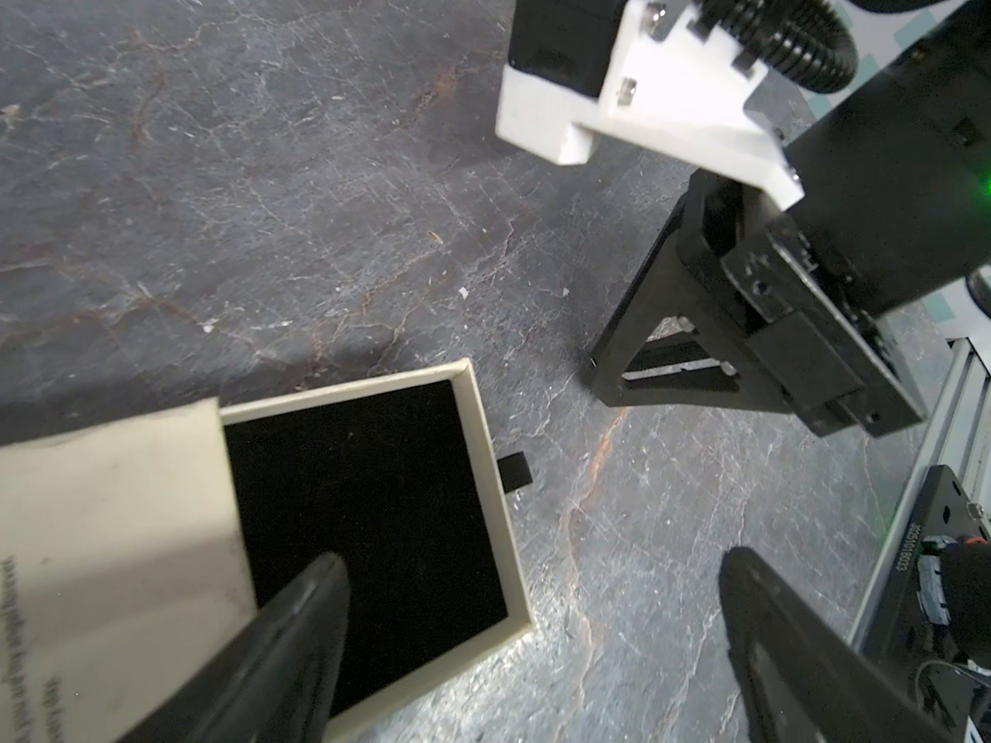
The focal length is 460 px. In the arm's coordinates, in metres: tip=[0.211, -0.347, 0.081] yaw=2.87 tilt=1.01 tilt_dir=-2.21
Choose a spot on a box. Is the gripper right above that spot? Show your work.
Box: at (72, 562)
Where the gripper would land: (449, 573)
Error right in the picture: about -0.081 m
Error up in the picture: about 0.003 m
Picture right, in the arm's axes = (cos(yaw), sin(yaw)) = (cos(2.87), sin(2.87)) = (-0.963, 0.268)
Picture up, in the arm's axes = (-sin(yaw), cos(yaw)) = (-0.268, -0.963)
Move = error right * picture right + error up * picture up = -0.081 * (-0.963, 0.268) + 0.003 * (-0.268, -0.963) = (0.077, -0.025) m
Goal = tip + move = (0.211, -0.347) + (0.077, -0.025) = (0.288, -0.372) m
Distance to move = sqrt(0.077^2 + (-0.025)^2) = 0.081 m
Lined up (within 0.02 m)? 0.081 >= 0.02, so no
